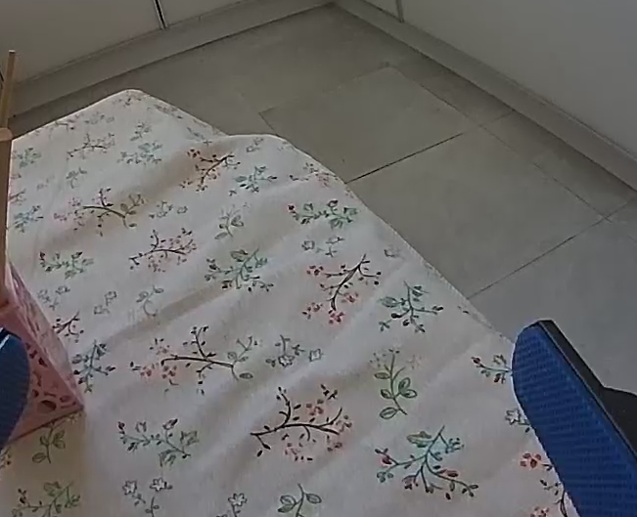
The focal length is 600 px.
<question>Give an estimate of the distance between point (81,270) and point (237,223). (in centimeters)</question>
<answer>13.3 centimeters.</answer>
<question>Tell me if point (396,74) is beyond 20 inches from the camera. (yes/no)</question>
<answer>Yes.</answer>
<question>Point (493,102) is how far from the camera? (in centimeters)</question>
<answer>102.7 centimeters.</answer>
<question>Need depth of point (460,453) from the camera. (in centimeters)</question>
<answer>30.9 centimeters.</answer>
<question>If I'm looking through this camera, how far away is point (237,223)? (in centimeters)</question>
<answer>47.3 centimeters.</answer>
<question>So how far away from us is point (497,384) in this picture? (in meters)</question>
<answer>0.335 meters.</answer>
